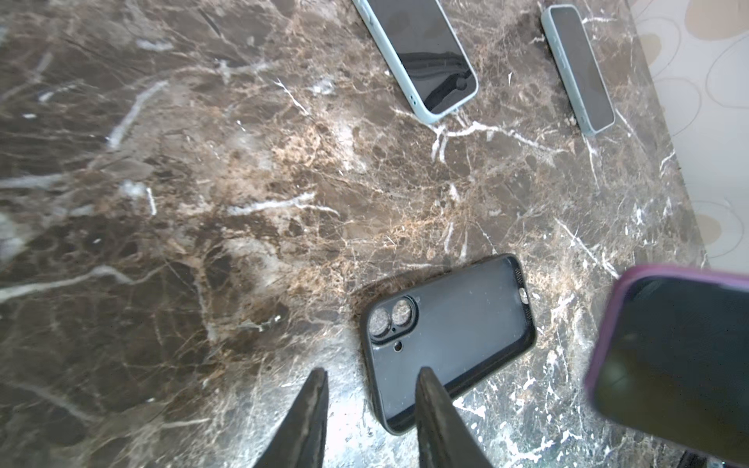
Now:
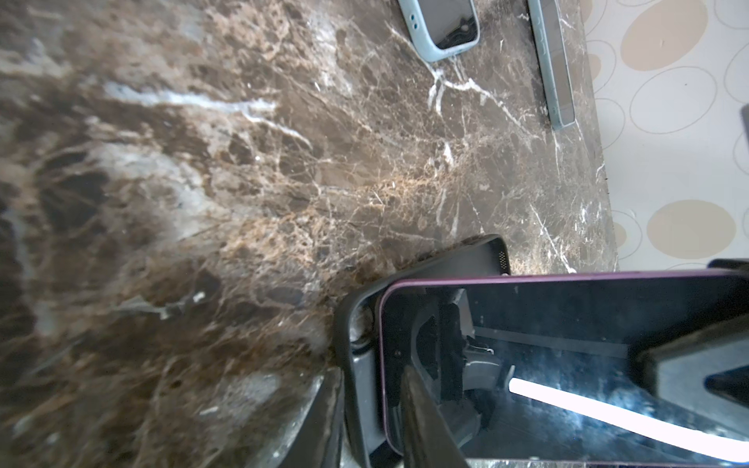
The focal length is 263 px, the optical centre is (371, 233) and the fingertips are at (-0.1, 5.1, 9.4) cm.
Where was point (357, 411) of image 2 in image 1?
[377, 387]
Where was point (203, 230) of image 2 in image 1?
[277, 279]
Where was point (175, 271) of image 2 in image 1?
[264, 304]
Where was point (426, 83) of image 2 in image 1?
[429, 141]
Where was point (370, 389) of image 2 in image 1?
[388, 370]
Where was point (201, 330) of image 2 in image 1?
[279, 338]
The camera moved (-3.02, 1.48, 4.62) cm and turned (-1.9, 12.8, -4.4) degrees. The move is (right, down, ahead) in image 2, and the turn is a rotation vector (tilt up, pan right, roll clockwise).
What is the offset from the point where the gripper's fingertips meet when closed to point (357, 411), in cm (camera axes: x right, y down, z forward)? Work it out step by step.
In image 1: (377, 387)
Lens distortion: small
Without the rotation = (377, 387) rotated by (1.9, -12.8, 4.4) degrees = (306, 377)
Disparity in x = 306 − 357 = -51 px
Pixels from centre = 306 − 371 = -65 px
Depth = (focal length × move right − pixels from centre × move ahead) / disparity = (263 × (-3.02) − (-65) × 4.62) / (-51) = (-794.26 − (-300.3)) / (-51) = -493.96 / (-51) = 9.7 cm
Right of the camera ≈ -0.5 cm
Down from the camera ≈ 6.2 cm
From the fingertips = (right, down, depth) − fingertips = (-0.5, 6.2, 9.7) − (-0.1, 5.1, 9.4) = (-0.4, 1.1, 0.3) cm
Between the fingers? maybe
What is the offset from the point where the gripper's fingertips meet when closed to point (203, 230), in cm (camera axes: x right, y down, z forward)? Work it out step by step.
In image 1: (277, 279)
Lens distortion: small, but non-square pixels can throw off triangulation
Estimated depth ≈ 8.3 cm
Right of the camera = (x − centre x) × depth / focal length = (203 − 371) × 8.3 / 263 = -5.3 cm
Down from the camera = (y − centre y) × depth / focal length = (230 − 233) × 8.3 / 263 = -0.1 cm
From the fingertips = (right, down, depth) − fingertips = (-5.3, -0.1, 8.3) − (-0.1, 5.1, 9.4) = (-5.2, -5.2, -1.1) cm
Between the fingers? no
